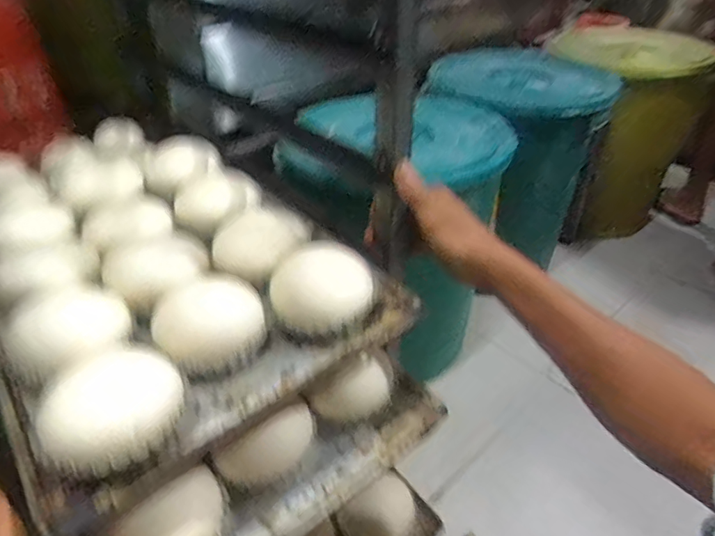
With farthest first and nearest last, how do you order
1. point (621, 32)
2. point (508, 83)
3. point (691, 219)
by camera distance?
point (691, 219) > point (621, 32) > point (508, 83)

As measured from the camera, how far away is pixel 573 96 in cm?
118.8

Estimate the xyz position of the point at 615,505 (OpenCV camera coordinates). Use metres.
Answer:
(0.458, 0.423, 0.866)

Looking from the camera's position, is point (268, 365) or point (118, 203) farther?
point (118, 203)

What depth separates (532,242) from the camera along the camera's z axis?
167.2 centimetres

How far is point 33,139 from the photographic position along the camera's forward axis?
4.449 feet

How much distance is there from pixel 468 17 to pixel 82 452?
136.9 centimetres

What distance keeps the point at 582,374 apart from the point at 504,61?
3.486ft

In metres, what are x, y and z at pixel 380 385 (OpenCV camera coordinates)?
(0.022, 0.114, 0.474)

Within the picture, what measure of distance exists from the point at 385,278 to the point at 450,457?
592 mm

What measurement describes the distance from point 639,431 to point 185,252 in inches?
17.13

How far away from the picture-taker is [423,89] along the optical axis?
4.045 ft

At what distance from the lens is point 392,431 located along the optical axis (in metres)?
0.475

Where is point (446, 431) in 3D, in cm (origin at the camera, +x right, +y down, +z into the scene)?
(17.2, 31.7, 94.7)

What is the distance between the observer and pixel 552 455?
924mm

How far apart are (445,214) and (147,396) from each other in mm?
283

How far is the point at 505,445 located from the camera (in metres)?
0.944

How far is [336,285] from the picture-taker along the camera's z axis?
44.1 cm

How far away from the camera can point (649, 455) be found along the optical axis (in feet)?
1.259

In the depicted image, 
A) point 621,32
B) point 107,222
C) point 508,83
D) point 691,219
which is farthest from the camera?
point 691,219

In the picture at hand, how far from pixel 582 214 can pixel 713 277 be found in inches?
15.51

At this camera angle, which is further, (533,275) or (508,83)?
(508,83)

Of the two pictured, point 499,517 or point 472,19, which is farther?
point 472,19
